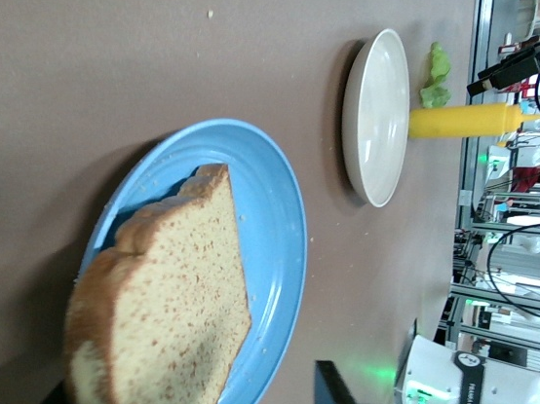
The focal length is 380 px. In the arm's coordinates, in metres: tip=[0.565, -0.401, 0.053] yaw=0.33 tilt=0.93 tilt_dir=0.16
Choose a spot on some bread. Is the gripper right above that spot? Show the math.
Bread: pixel (165, 329)
Going straight down, the gripper lands at: (191, 362)
Gap right in the image ≈ -0.015 m
Gap up in the image ≈ 0.023 m
Image right, in the arm's axes = (cos(yaw), sin(yaw)) = (cos(0.33), sin(0.33)) = (0.946, 0.324)
Image up, in the arm's axes = (-sin(yaw), cos(yaw)) = (-0.324, 0.946)
Move = gap right × image right + gap up × image up = -0.015 × (0.946, 0.324) + 0.023 × (-0.324, 0.946) = (-0.022, 0.017) m
Target = tip + move = (0.565, -0.401) + (-0.022, 0.017) = (0.543, -0.384) m
Length of the move = √((-0.022)² + 0.017²) = 0.028 m
Lined up (within 0.02 m)? 0.028 ≥ 0.02, so no
